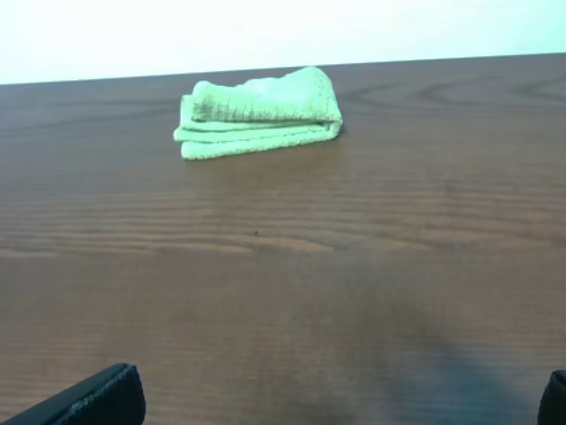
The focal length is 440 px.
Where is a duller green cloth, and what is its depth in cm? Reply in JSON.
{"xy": [268, 114], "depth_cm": 42.9}
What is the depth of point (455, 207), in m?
0.353
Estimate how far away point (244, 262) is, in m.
0.327
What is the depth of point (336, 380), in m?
0.252
